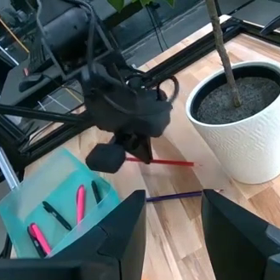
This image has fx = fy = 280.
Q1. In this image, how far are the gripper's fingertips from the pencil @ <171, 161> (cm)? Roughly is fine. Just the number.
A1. 42

